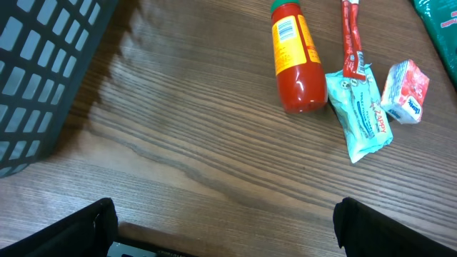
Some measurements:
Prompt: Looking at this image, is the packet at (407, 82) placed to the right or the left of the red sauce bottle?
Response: right

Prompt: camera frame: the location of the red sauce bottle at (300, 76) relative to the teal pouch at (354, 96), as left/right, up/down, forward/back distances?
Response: 3.2 inches to the left, 0.8 inches up, 1.1 inches back

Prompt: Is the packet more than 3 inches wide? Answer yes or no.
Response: no

